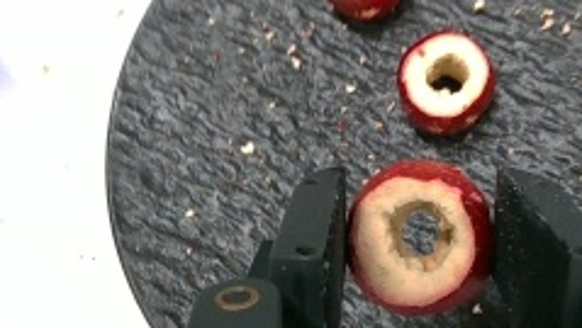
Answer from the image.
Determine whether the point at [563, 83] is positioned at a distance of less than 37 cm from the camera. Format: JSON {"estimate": true}
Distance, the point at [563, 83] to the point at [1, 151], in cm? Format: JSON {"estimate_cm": 23.0}
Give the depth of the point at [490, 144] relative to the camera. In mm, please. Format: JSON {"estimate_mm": 160}
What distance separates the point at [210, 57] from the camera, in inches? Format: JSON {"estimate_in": 8.0}
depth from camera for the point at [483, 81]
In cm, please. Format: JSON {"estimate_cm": 14.7}
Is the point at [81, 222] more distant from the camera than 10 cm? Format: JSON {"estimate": true}
